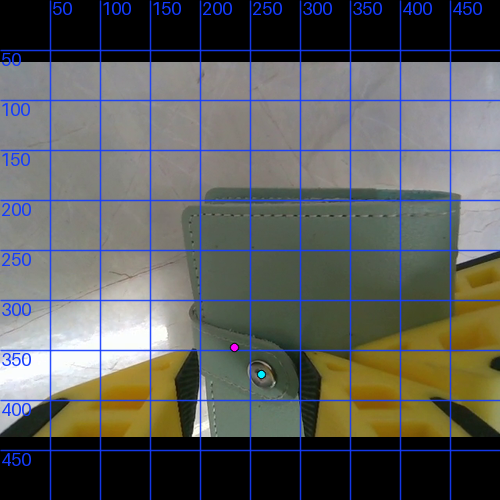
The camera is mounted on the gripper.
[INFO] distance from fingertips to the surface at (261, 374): 0.005 m
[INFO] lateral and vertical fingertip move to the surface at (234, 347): Left by 0.004 m and up by 0.004 m
